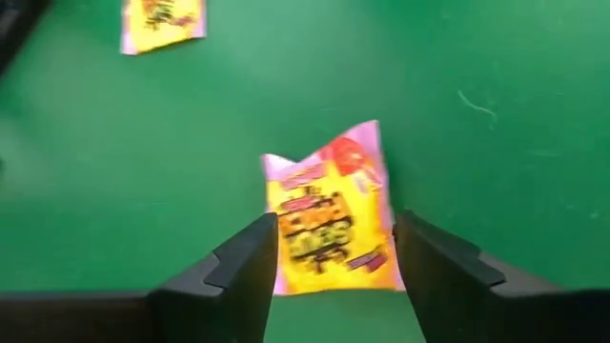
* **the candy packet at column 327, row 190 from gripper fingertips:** 1.4 inches
